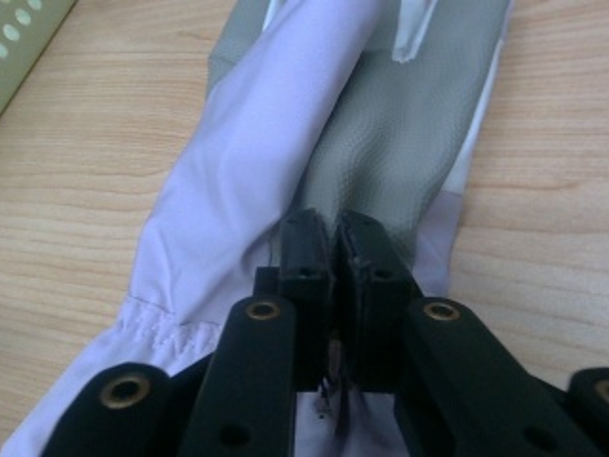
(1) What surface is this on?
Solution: It is on a light wood-grain surface.
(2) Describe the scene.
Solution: A black gripper is closed over a piece of lavender and grey fabric that looks like a glove or sleeve, with a gathered elastic section. The fabric lies on a light wood-grain surface. Part of a yellowish-green object with holes is visible in the top left corner.
(3) Need depth of the lavender fabric seen at (265, 162) from the camera. In cm, please.
Solution: 9.8 centimeters.
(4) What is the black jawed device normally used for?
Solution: Gripping and picking up objects
